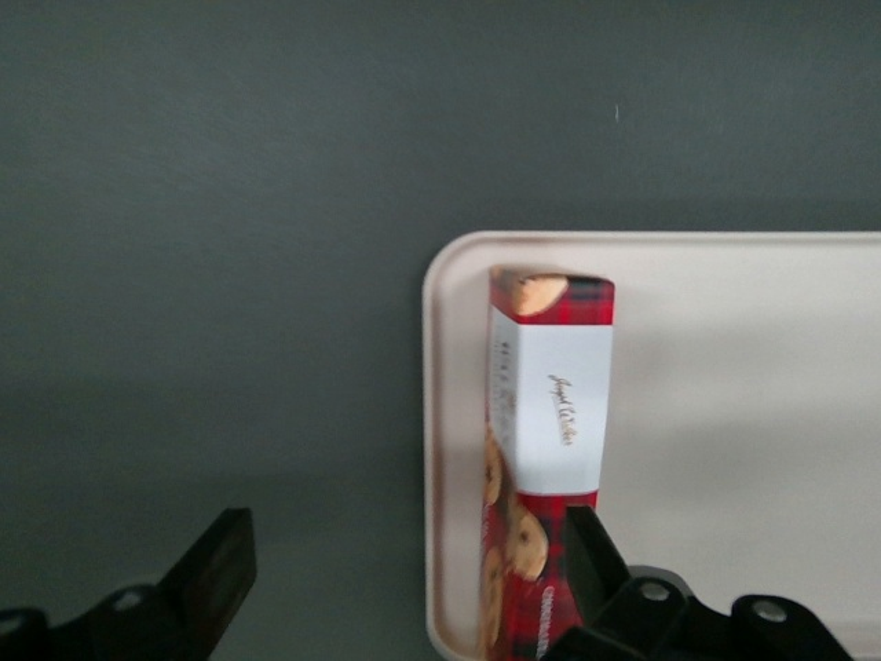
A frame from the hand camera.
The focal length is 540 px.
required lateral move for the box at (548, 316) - Right.
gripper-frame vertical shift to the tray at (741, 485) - Down by 3.9 cm.
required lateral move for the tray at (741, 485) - Right.
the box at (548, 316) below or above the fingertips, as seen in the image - Above.
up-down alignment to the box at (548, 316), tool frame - Up by 5.6 cm.
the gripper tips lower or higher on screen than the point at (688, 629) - Higher.
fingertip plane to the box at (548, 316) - 2.8 cm.
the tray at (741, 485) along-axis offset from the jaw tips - 9.8 cm.
